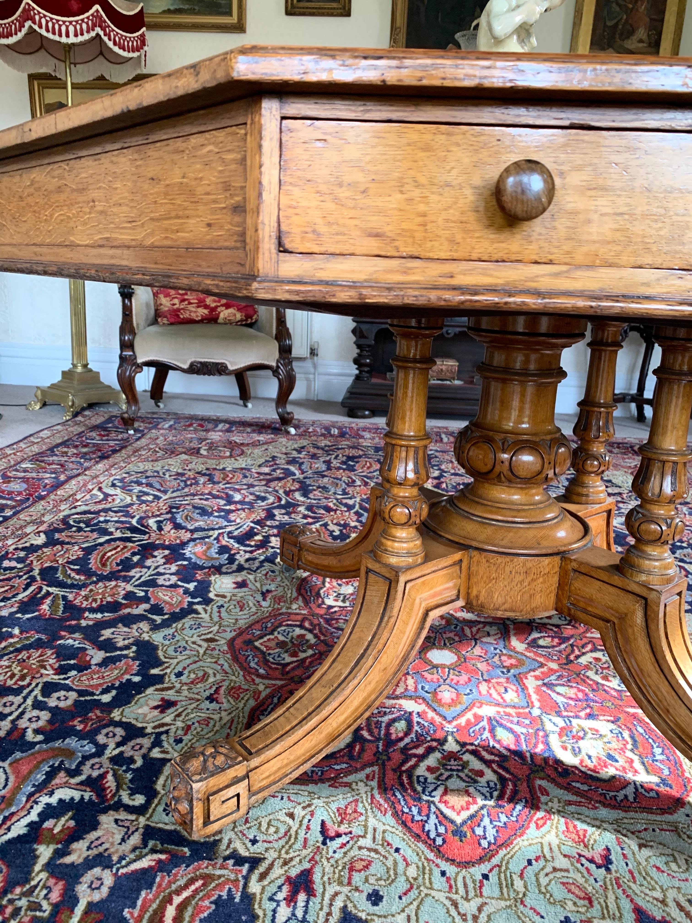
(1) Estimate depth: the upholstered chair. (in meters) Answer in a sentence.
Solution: The z-distance from the camera to the upholstered chair is 3.06 m.
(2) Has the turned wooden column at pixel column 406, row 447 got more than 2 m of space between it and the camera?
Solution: Nope.
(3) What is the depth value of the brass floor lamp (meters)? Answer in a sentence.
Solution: The z-distance from the camera to the brass floor lamp is 3.47 m.
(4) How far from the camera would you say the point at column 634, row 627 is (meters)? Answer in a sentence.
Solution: The distance from the camera to the point at column 634, row 627 is 1.44 m.
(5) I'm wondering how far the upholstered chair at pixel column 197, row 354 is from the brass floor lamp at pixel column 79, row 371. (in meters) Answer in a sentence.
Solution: Measured point to point, the brass floor lamp at pixel column 79, row 371 and the upholstered chair at pixel column 197, row 354 are 0.64 m apart.
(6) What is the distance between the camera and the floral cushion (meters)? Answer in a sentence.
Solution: Relative to the camera, the floral cushion sits at a depth of 3.31 m.
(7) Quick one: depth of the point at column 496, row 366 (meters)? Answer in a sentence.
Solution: The point at column 496, row 366 is at a depth of 1.53 m.
